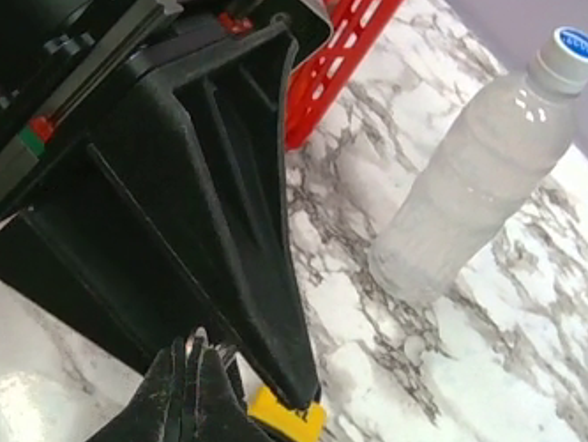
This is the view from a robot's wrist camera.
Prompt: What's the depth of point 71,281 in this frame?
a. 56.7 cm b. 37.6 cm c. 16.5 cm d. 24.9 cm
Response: c

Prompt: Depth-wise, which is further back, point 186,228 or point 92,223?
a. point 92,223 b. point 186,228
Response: a

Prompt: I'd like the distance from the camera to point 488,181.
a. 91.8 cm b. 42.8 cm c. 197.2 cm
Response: b

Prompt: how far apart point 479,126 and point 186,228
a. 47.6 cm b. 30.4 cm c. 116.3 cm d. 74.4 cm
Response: b

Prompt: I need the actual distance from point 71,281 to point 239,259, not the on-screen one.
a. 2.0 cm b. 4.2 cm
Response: b

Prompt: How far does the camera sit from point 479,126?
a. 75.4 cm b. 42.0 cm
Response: b

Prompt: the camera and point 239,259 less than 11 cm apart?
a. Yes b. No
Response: b

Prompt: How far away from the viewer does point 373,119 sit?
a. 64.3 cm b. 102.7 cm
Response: a

